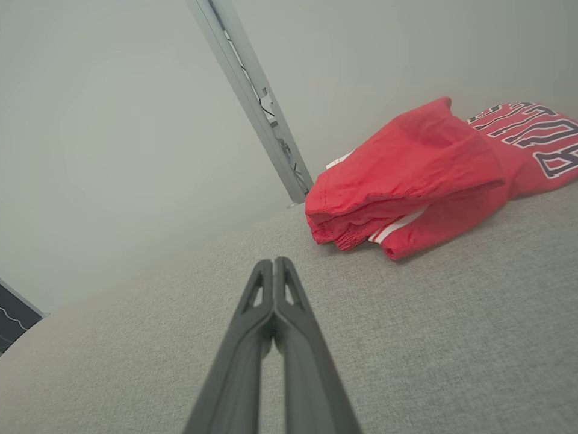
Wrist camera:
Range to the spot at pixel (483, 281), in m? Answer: Around 0.202 meters
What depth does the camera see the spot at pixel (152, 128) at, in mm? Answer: Around 674 millimeters
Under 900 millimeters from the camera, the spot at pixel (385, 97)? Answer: Yes
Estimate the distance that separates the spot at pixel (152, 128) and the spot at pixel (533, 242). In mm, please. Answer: Around 703 millimeters
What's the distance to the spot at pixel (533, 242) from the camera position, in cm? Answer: Around 20.9 centimeters
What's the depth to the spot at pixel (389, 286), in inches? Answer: Around 9.0 inches
